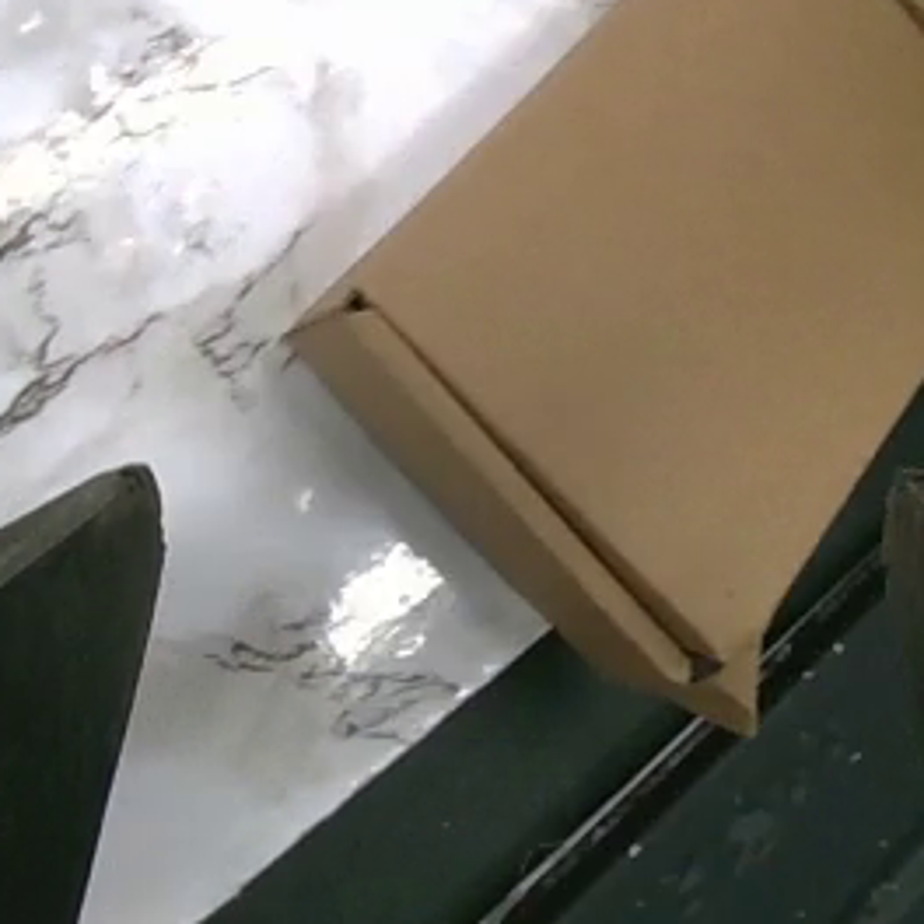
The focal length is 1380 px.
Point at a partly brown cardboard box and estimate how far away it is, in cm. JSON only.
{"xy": [642, 337], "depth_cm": 21.8}
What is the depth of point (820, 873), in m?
0.254
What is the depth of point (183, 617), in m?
0.208
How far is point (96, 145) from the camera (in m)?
0.212
